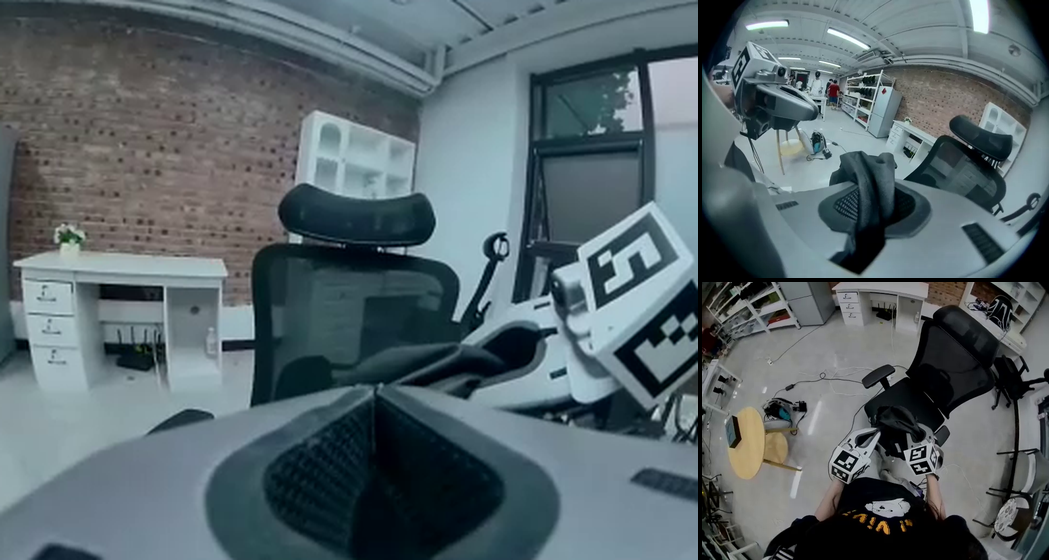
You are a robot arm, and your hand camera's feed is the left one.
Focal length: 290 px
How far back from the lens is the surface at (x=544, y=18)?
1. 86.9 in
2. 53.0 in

2

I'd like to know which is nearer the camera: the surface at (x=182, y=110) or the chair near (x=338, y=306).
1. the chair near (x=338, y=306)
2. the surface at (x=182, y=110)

1

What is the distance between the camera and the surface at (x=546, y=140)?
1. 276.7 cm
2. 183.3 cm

2

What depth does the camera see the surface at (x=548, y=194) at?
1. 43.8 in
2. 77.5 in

2

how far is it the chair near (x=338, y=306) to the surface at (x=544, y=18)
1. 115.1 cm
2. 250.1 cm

2

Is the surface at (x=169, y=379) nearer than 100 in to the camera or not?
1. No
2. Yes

2

